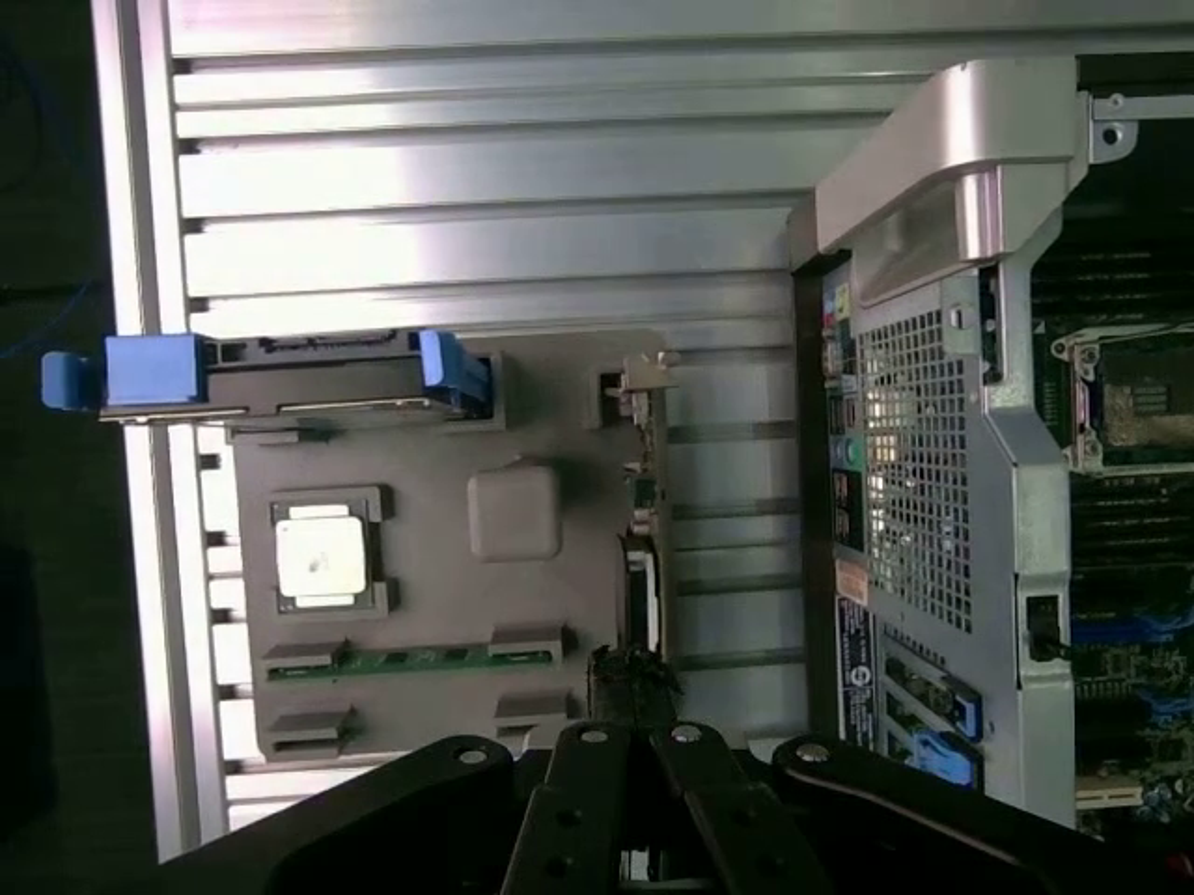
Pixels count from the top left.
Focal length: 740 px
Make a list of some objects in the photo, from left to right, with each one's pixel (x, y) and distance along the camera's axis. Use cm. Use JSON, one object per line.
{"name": "green RAM module", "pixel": [351, 662], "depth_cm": 35.5}
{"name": "silver computer case", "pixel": [943, 217], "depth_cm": 23.9}

